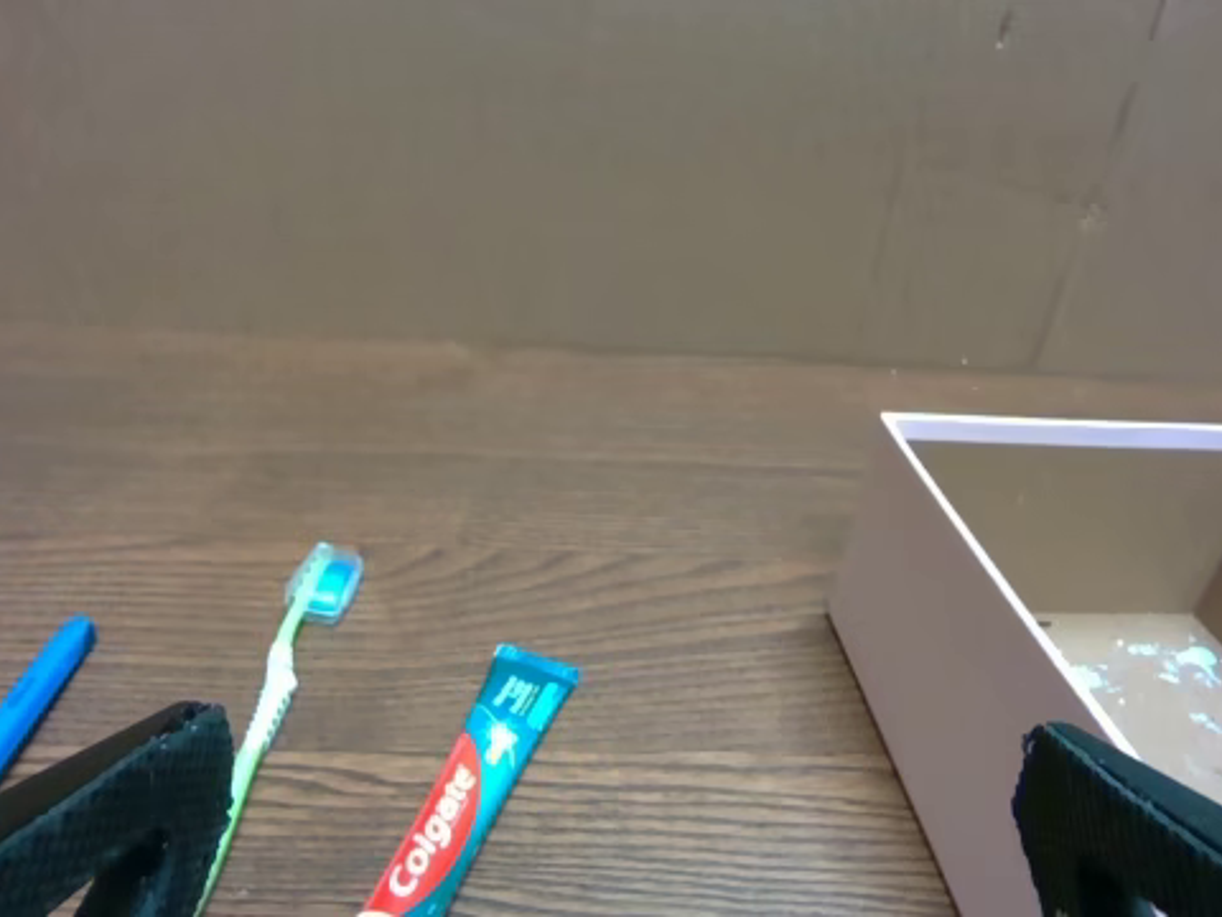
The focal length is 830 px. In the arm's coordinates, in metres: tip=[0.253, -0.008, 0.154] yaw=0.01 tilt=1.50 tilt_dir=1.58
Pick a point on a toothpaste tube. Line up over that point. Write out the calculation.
Toothpaste tube: pixel (530, 683)
Where the gripper would land: below the picture
Offset right in the picture: about -0.019 m
Offset up in the picture: about 0.164 m
Picture right, in the arm's axes = (cos(yaw), sin(yaw)) = (cos(0.01), sin(0.01)) = (1.000, 0.010)
Picture up, in the arm's axes = (-sin(yaw), cos(yaw)) = (-0.010, 1.000)
Move = offset right * picture right + offset up * picture up = -0.019 * (1.000, 0.010) + 0.164 * (-0.010, 1.000) = (-0.021, 0.164) m
Goal = tip + move = (0.253, -0.008) + (-0.021, 0.164) = (0.232, 0.156) m
Distance to move = sqrt((-0.021)^2 + 0.164^2) = 0.165 m
Lined up before the move (within 0.02 m)? 0.165 >= 0.02, so no
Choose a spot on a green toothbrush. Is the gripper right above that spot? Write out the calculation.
Green toothbrush: pixel (327, 576)
Where the gripper would land: below the picture
Offset right in the picture: about -0.114 m
Offset up in the picture: about 0.219 m
Picture right, in the arm's axes = (cos(yaw), sin(yaw)) = (cos(0.01), sin(0.01)) = (1.000, 0.010)
Picture up, in the arm's axes = (-sin(yaw), cos(yaw)) = (-0.010, 1.000)
Move = offset right * picture right + offset up * picture up = -0.114 * (1.000, 0.010) + 0.219 * (-0.010, 1.000) = (-0.116, 0.218) m
Goal = tip + move = (0.253, -0.008) + (-0.116, 0.218) = (0.137, 0.210) m
Distance to move = sqrt((-0.116)^2 + 0.218^2) = 0.247 m
Lined up (within 0.02 m)? 0.247 >= 0.02, so no
